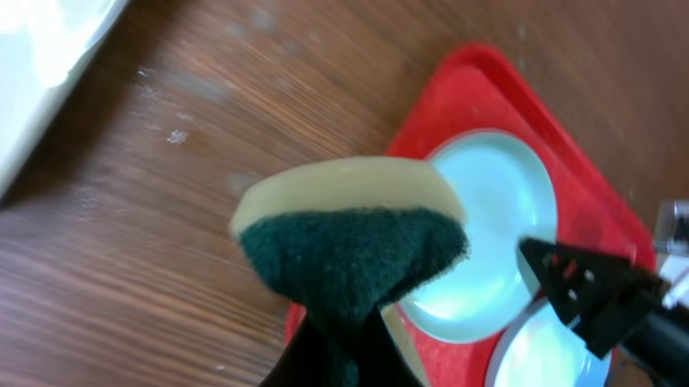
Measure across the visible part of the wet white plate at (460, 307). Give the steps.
Real size ≈ 19.9 cm
Edge pixels: (463, 342), (504, 134)
Size in pixels = sqrt((504 - 463)^2 + (342 - 134)^2) = 212 px
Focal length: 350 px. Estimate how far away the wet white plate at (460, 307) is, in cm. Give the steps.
Distance from the camera = focal length * real size / size in pixels = 350 * 19.9 / 212 = 32.9 cm
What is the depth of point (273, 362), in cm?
26.2
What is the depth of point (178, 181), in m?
0.220
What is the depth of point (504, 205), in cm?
32.9
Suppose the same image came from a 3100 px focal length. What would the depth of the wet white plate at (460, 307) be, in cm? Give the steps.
Distance from the camera = focal length * real size / size in pixels = 3100 * 19.9 / 212 = 291.0 cm
